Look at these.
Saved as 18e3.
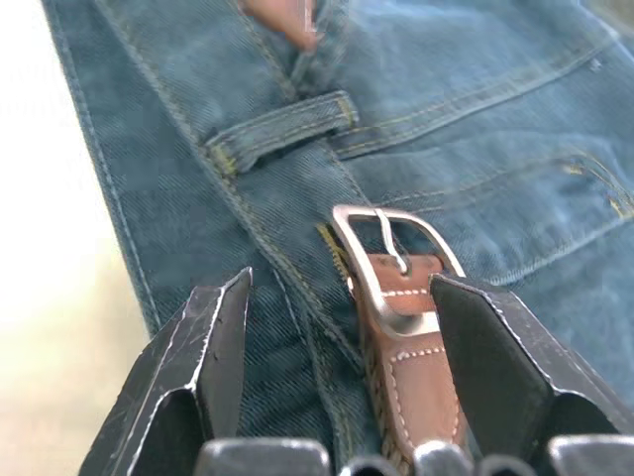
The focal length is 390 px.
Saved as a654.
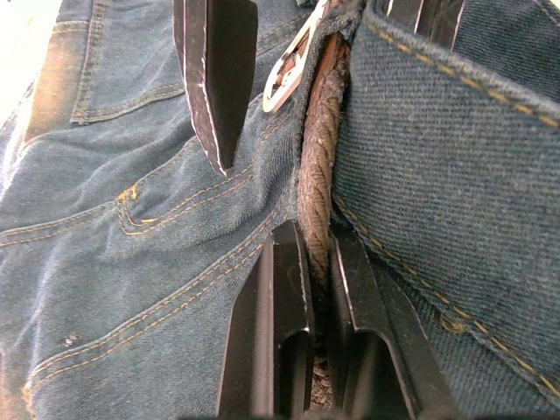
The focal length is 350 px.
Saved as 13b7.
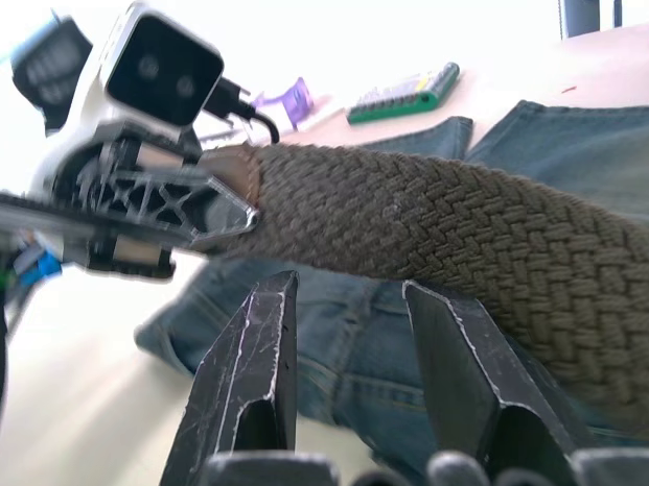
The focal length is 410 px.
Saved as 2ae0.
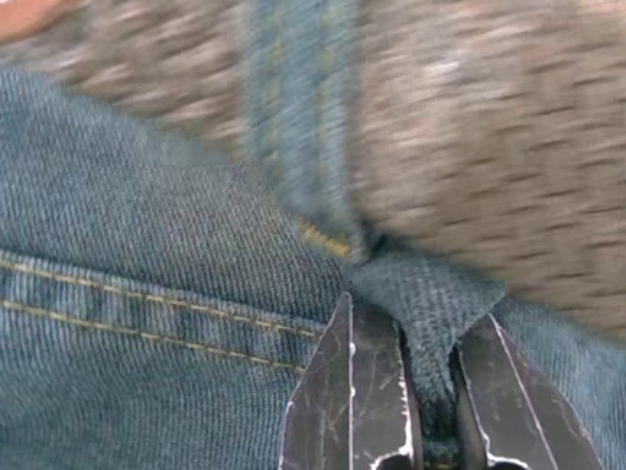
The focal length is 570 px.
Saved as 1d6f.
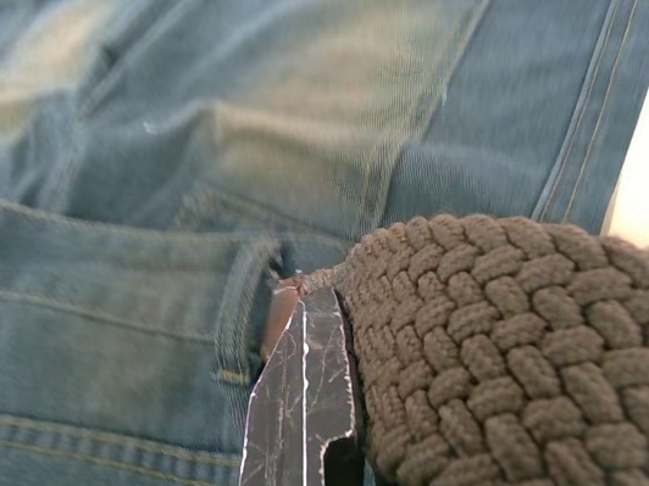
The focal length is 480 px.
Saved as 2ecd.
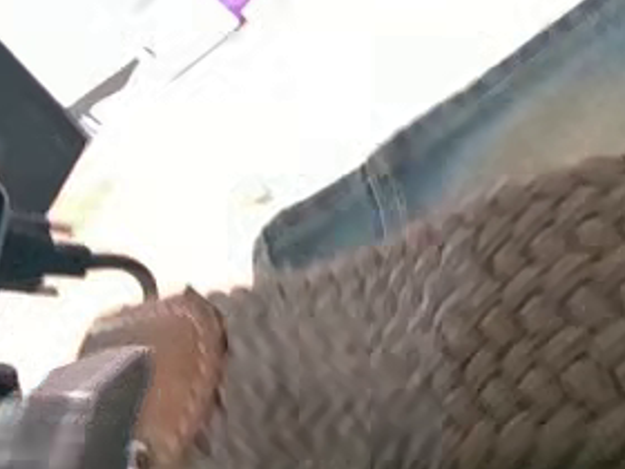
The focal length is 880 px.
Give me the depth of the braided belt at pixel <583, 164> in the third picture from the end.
70mm.
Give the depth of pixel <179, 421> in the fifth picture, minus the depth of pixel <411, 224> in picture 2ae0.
90mm.
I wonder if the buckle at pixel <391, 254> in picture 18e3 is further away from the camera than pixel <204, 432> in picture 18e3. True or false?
True.
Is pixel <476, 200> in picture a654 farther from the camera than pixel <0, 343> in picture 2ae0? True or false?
False.
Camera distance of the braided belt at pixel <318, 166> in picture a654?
80mm.
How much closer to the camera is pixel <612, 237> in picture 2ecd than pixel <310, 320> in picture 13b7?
205mm.
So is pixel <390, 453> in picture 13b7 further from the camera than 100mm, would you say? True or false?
True.
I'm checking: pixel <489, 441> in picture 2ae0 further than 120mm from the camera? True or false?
False.
